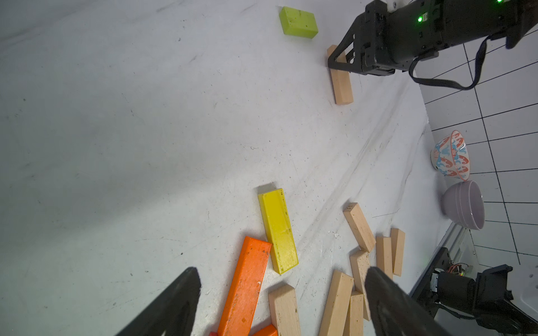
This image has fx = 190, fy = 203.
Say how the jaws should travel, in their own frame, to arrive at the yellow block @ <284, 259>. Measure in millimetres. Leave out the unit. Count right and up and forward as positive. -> (+8, -100, +90)
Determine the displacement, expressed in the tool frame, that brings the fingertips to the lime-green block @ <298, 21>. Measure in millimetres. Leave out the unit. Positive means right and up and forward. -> (+29, +144, +279)
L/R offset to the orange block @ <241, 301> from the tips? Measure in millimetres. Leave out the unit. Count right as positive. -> -37
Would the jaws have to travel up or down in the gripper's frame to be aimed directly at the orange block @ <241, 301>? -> down
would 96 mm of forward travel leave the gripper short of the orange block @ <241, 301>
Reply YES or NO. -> NO
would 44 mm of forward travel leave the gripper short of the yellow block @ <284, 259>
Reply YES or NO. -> YES
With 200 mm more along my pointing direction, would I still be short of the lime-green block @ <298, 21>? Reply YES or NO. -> YES
